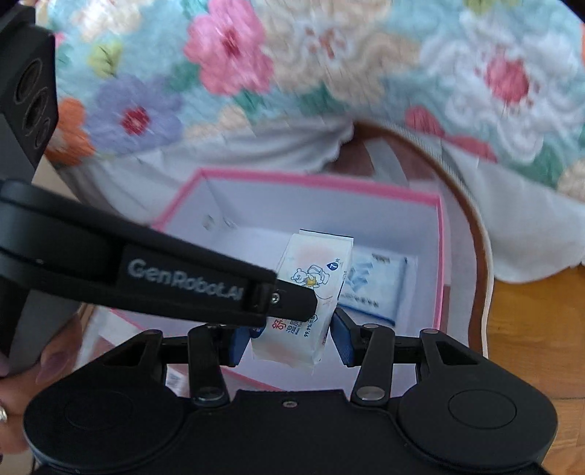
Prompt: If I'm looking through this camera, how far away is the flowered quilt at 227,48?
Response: 0.263 meters.

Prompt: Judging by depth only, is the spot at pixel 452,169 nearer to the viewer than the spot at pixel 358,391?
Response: No.

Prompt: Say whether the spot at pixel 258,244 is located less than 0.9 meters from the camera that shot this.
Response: Yes.

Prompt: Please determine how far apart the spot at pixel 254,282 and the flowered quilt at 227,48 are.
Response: 0.328 meters.

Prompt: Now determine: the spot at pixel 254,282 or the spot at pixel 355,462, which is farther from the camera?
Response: The spot at pixel 254,282.

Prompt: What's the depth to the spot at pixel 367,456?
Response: 0.039 meters.

